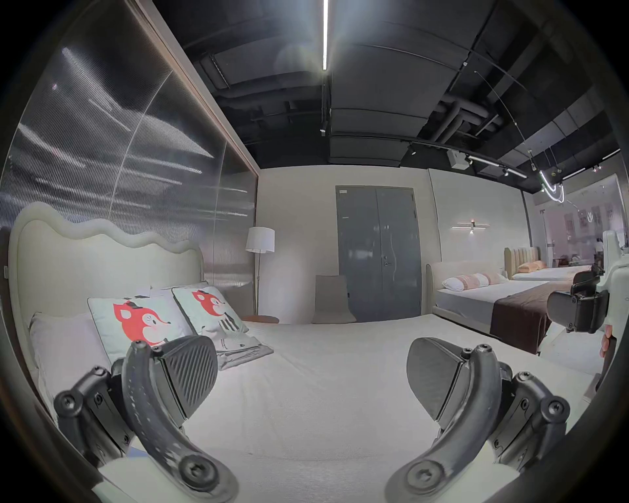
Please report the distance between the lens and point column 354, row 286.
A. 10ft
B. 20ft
A
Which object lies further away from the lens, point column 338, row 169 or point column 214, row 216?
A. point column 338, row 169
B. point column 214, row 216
A
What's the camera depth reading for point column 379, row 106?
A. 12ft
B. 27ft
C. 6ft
C
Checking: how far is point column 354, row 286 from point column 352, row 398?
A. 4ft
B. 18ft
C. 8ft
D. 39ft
C
